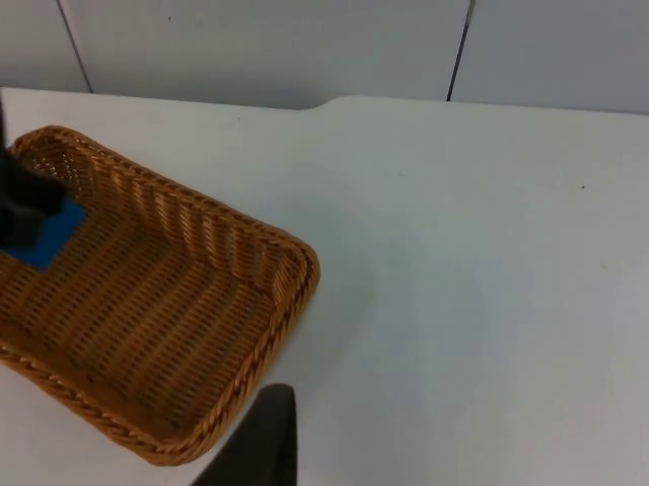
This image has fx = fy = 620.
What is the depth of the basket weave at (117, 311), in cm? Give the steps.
Actual size ≈ 19.6 cm
Endpoints: (71, 409), (178, 186)
Apparent size = √((178 - 71)² + (409 - 186)²) = 247 px
Distance from the camera = focal length × actual size / apparent size = 620 × 19.6 / 247 = 49.2 cm
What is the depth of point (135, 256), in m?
0.538
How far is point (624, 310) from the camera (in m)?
0.536
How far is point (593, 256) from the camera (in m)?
0.569
